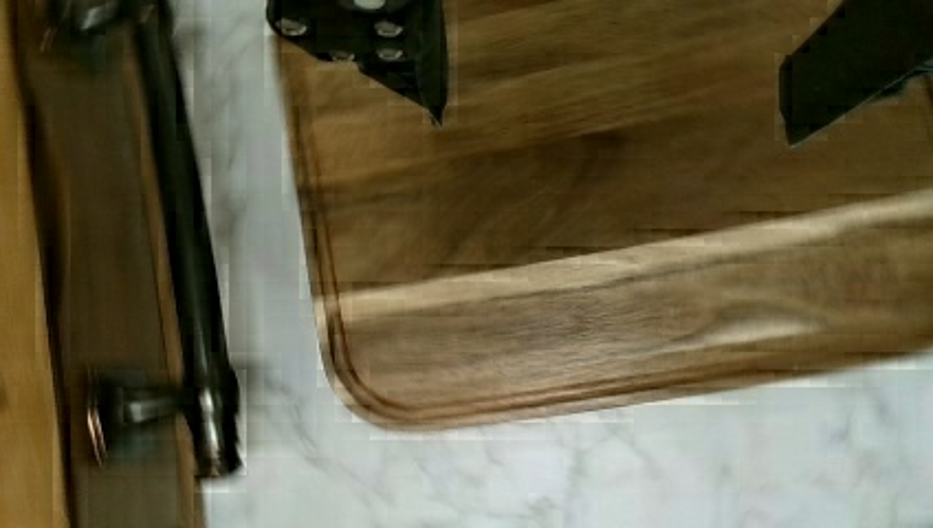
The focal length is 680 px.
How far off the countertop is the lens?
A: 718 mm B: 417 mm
B
